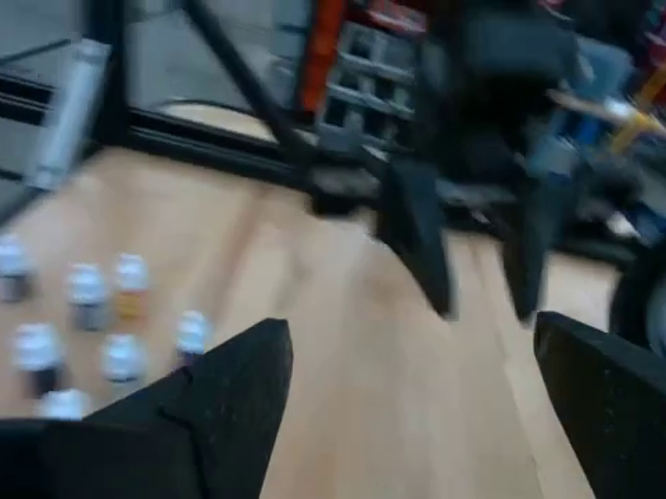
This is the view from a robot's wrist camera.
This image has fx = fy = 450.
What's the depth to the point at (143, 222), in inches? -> 16.6 in.
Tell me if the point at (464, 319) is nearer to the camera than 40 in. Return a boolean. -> True
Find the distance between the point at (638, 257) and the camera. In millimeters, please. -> 298 mm.
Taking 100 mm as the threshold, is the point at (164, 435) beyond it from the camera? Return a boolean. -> False
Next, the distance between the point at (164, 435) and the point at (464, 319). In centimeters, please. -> 38.5 cm.
